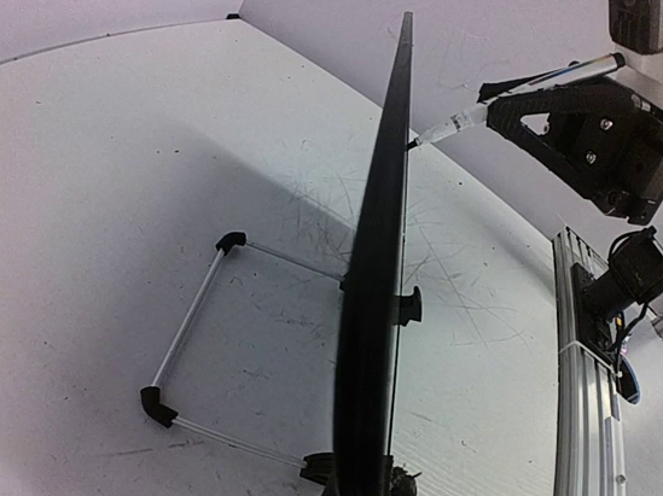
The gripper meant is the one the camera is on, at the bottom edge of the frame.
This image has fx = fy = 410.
gripper lateral delta to the marker at (471, 117): Right by 0.050 metres
fingers-to-marker at (471, 117) vertical offset, gripper frame: Up by 0.075 metres
remaining stroke from fingertips to the marker at (471, 117): 0.146 metres
